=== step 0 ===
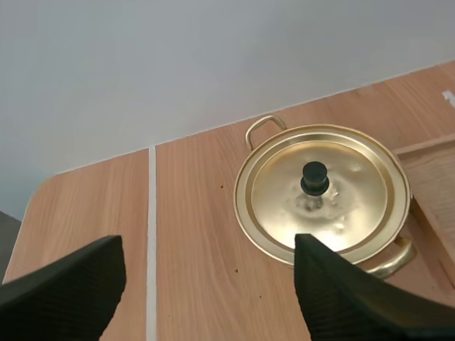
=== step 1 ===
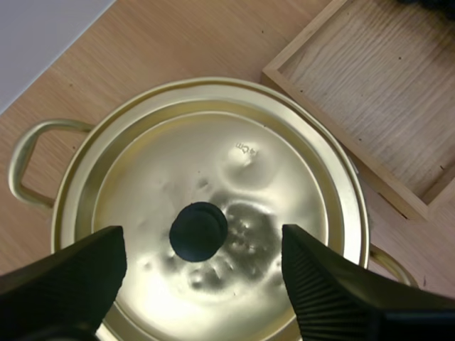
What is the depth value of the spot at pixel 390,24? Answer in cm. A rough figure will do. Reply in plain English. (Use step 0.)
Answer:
The depth of the spot at pixel 390,24 is 39cm.
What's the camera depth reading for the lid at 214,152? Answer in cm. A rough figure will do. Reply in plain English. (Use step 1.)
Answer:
The depth of the lid at 214,152 is 16cm.
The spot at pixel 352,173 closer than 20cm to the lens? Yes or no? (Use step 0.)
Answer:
No.
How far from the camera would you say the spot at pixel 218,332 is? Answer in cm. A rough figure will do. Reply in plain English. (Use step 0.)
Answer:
The spot at pixel 218,332 is at a depth of 31cm.
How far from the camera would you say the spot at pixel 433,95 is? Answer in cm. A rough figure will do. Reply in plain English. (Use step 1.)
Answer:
The range from the camera to the spot at pixel 433,95 is 21cm.
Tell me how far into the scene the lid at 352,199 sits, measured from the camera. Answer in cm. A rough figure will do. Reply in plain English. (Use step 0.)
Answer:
The lid at 352,199 has a depth from the camera of 29cm.
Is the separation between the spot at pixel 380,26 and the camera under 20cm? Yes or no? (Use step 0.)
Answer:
No.
